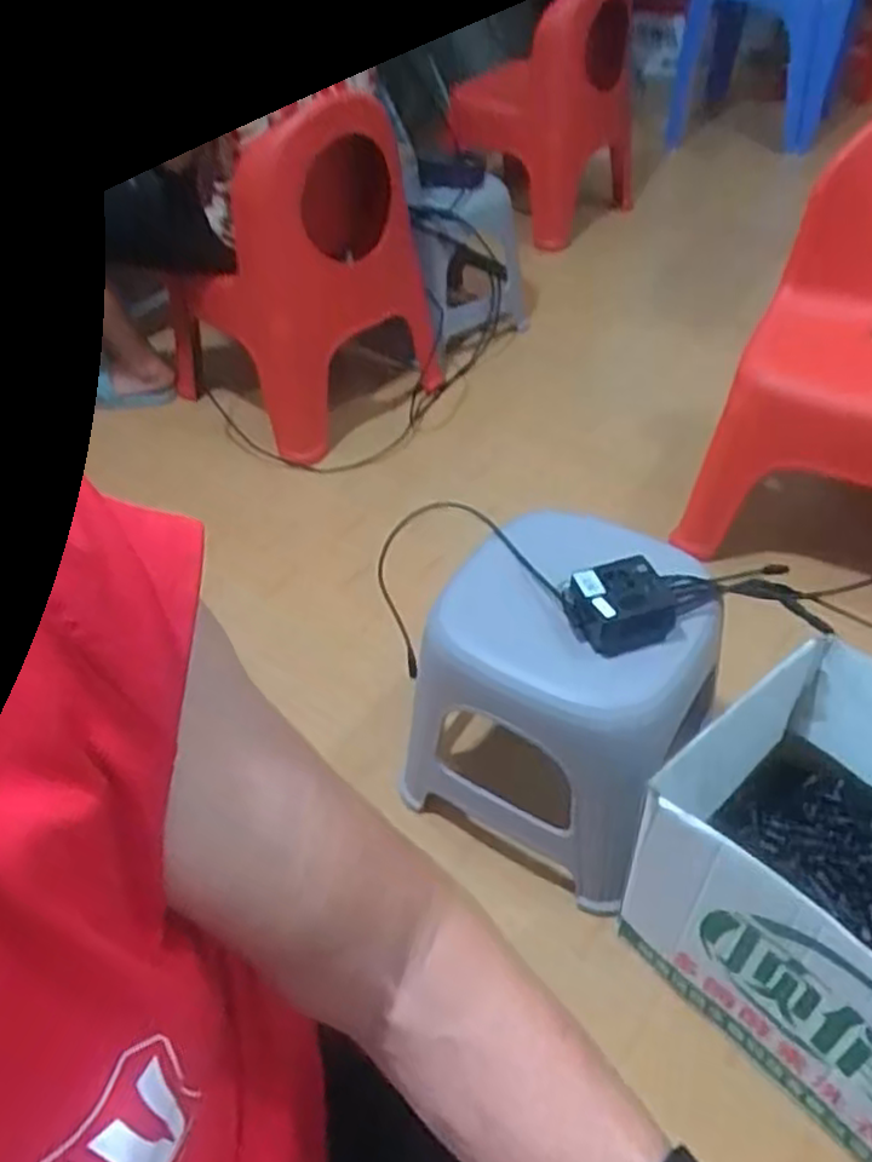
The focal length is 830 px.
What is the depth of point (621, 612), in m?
0.77
